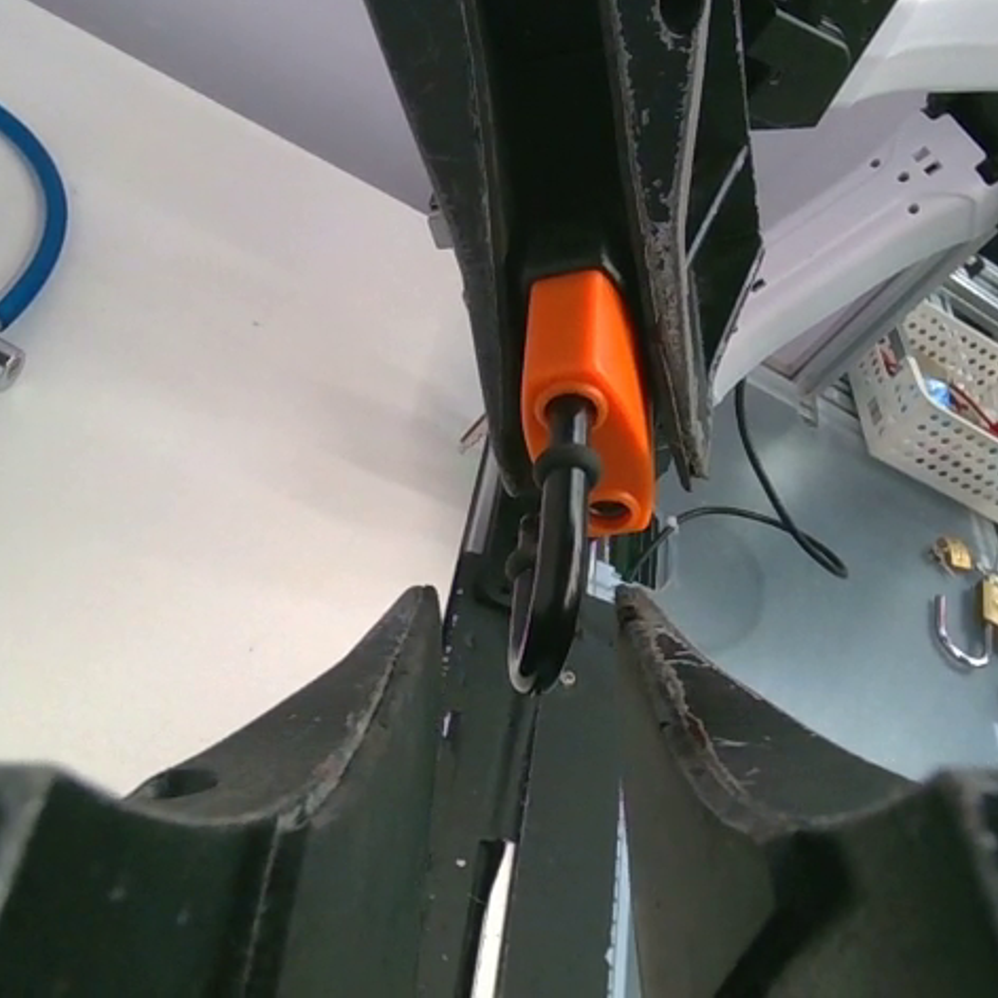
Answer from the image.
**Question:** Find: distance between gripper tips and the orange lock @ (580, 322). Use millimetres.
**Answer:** About 47 millimetres.

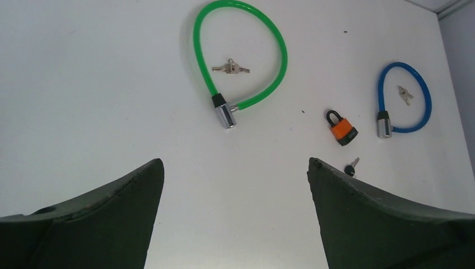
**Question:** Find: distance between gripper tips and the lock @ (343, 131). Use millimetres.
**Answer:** About 389 millimetres.

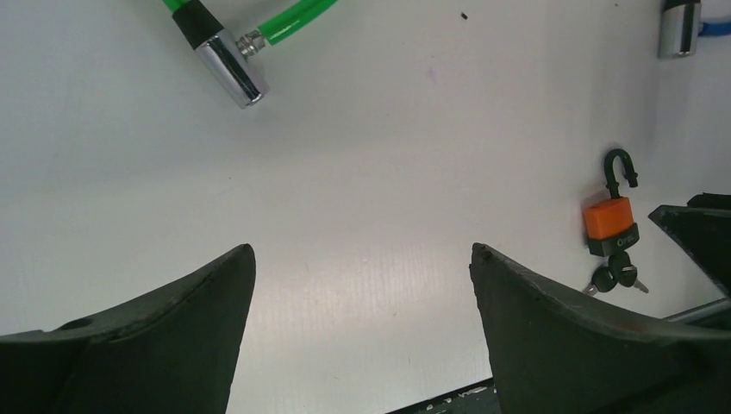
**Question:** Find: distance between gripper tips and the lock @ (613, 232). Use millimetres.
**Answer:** About 277 millimetres.

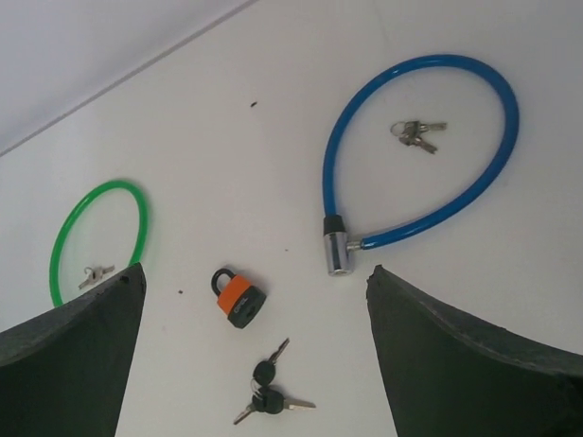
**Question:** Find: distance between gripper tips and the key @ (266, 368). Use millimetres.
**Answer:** About 295 millimetres.

